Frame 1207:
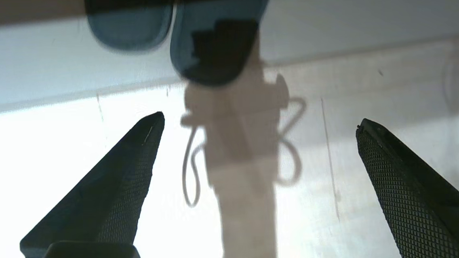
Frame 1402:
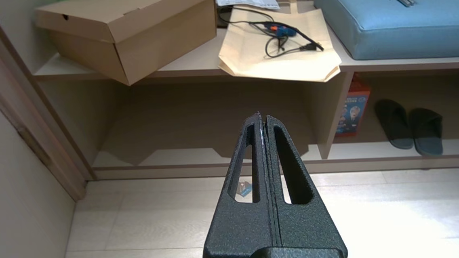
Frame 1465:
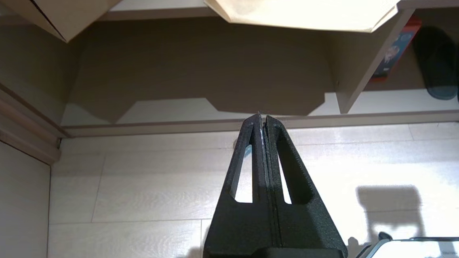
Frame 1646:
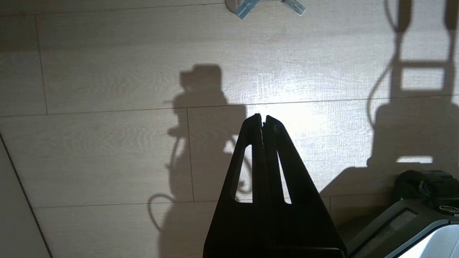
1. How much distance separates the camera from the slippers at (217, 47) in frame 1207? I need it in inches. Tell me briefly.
11.1 inches or so.
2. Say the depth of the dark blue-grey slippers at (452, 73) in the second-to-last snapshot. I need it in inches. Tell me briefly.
29.1 inches from the camera.
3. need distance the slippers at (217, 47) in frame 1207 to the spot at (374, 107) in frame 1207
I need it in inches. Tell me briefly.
The distance is about 11.2 inches.
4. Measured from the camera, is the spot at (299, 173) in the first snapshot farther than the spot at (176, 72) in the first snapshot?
Yes
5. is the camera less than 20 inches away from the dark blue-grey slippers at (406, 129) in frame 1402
No
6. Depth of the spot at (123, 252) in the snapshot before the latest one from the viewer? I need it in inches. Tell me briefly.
Its depth is about 26.2 inches.
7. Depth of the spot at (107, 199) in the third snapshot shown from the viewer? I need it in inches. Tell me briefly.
It's about 28.6 inches away.
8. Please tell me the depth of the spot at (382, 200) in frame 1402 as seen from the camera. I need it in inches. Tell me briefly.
Roughly 33.1 inches from the viewpoint.
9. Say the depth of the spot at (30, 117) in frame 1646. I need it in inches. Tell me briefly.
The depth is 22.1 inches.
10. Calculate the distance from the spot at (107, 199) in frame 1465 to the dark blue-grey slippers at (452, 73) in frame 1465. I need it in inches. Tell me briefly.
The distance is about 41.1 inches.
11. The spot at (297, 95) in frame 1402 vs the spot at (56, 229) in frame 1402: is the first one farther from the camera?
Yes
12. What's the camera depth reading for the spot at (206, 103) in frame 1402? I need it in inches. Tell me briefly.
Somewhere near 44.4 inches.
